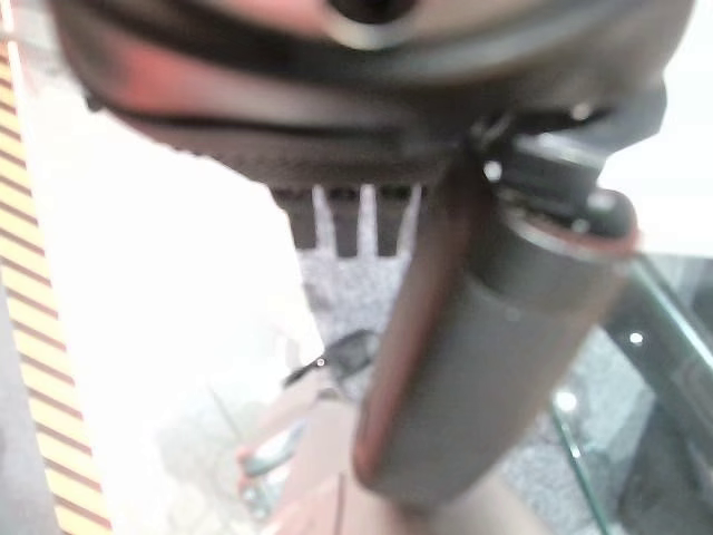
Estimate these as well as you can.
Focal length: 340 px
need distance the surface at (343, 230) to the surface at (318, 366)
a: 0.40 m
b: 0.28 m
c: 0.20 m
a
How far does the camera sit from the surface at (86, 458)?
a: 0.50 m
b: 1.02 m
a
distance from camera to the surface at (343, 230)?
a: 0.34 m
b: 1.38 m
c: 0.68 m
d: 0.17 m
d
